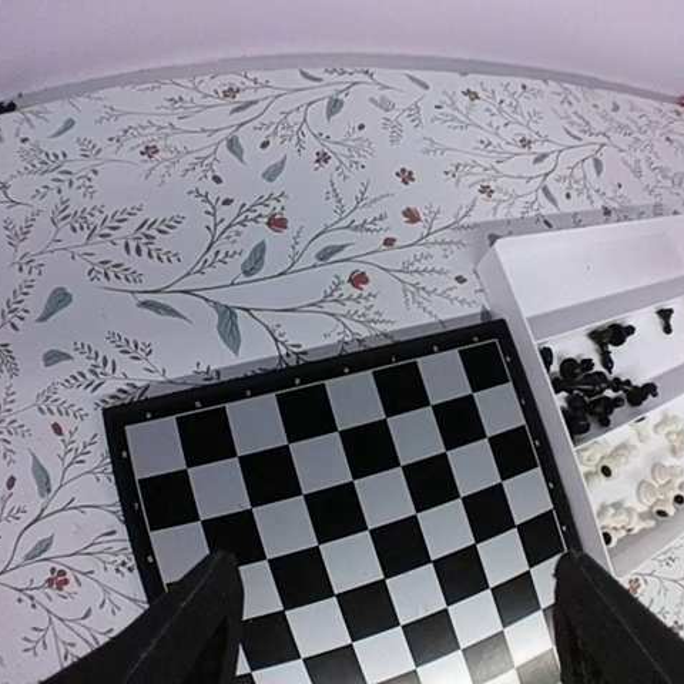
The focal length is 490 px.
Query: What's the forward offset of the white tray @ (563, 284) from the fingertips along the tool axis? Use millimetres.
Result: 315 millimetres
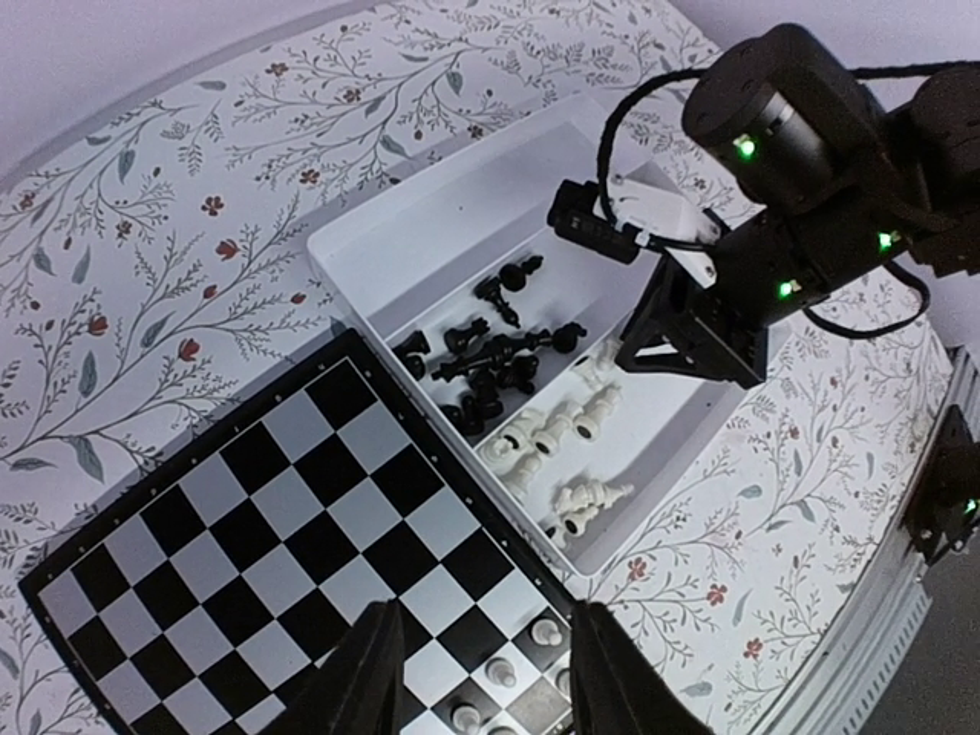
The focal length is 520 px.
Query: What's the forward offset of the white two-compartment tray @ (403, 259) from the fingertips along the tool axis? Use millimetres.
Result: 277 millimetres
